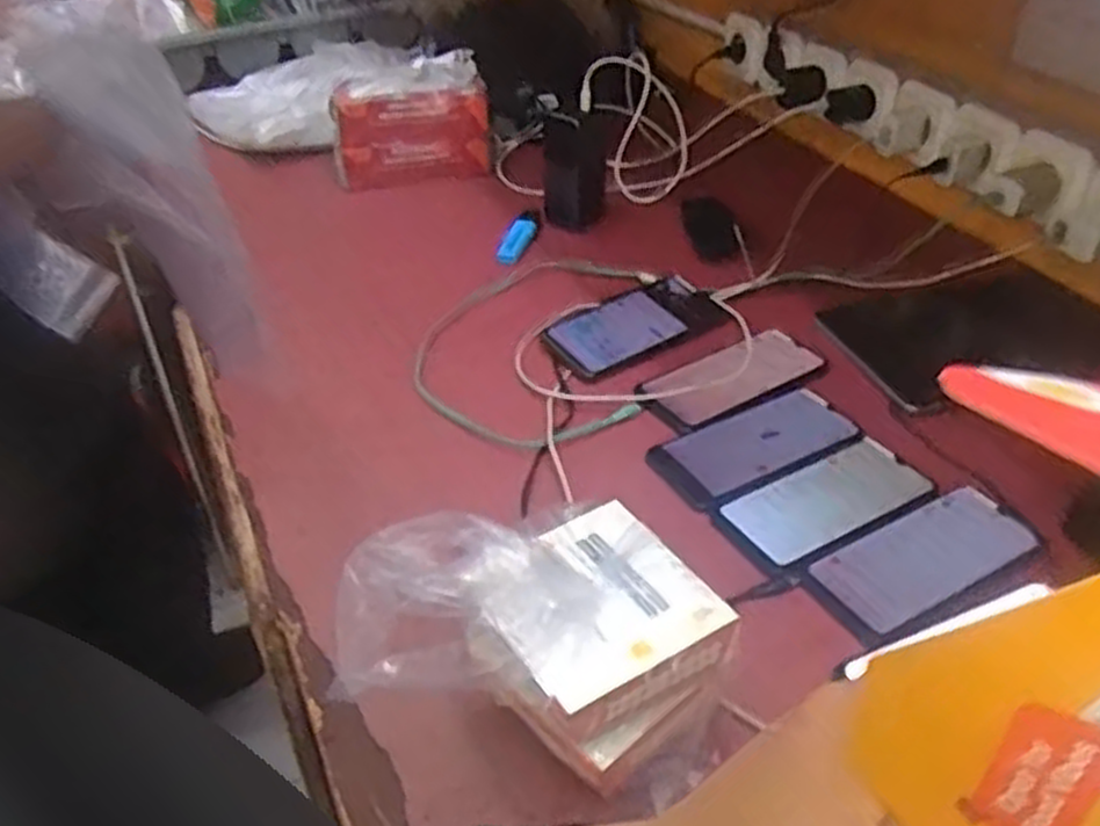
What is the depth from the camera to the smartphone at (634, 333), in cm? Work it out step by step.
Opposite edges: (558, 358), (706, 293)
Actual span across the line of sight ≈ 15.2 cm
Span in the image = √((706 − 558)² + (358 − 293)²) = 162 px
Focal length ≈ 920 px
Depth = focal length × actual span ÷ span in the image = 920 × 15.2 ÷ 162 = 86.3 cm
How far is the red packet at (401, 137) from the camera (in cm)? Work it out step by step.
Opposite edges: (335, 141), (490, 129)
Actual span across the line of sight ≈ 18.5 cm
Span in the image = √((490 − 335)² + (141 − 129)²) = 155 px
Depth = focal length × actual span ÷ span in the image = 920 × 18.5 ÷ 155 = 109.8 cm
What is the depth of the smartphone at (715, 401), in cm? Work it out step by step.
Opposite edges: (654, 413), (806, 348)
Actual span across the line of sight ≈ 14.5 cm
Span in the image = √((806 − 654)² + (413 − 348)²) = 165 px
Depth = focal length × actual span ÷ span in the image = 920 × 14.5 ÷ 165 = 80.8 cm
